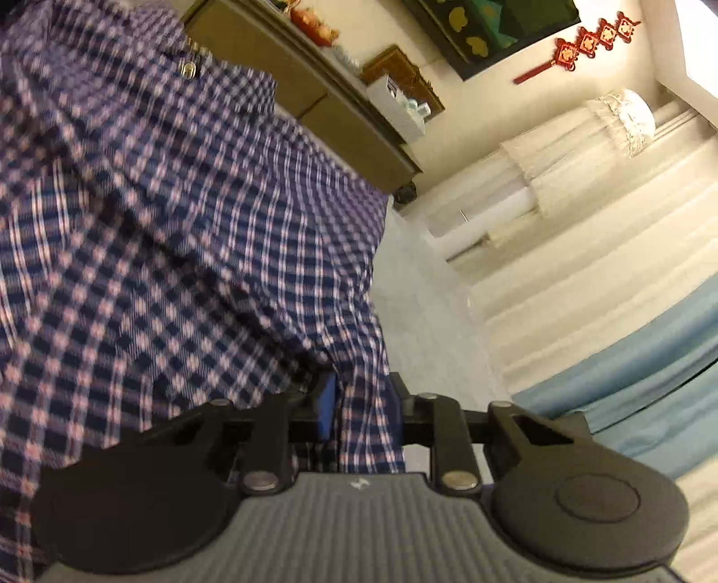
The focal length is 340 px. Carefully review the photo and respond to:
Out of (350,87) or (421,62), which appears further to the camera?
(421,62)

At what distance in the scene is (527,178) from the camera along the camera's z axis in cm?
141.3

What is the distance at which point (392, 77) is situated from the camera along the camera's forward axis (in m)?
1.254

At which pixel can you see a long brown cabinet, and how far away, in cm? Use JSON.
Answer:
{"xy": [340, 112], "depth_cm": 109.6}

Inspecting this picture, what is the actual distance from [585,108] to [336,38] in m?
1.280

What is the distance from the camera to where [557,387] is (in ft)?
4.516

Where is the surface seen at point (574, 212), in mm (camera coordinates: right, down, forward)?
(1149, -485, 1488)

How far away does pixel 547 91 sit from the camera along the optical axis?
1.366 metres

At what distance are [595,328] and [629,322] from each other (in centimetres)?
18.9

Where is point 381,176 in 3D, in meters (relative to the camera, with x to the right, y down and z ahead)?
(0.085, -0.548, 1.373)

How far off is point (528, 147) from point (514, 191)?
0.813 feet

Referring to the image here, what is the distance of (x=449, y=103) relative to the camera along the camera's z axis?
1.440 meters

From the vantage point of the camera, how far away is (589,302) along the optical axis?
4.489ft

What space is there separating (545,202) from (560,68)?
815 mm

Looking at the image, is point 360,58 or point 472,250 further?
point 472,250

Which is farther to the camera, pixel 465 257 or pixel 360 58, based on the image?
pixel 465 257

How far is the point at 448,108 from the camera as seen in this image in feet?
4.812

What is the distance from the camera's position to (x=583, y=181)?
136.3 centimetres
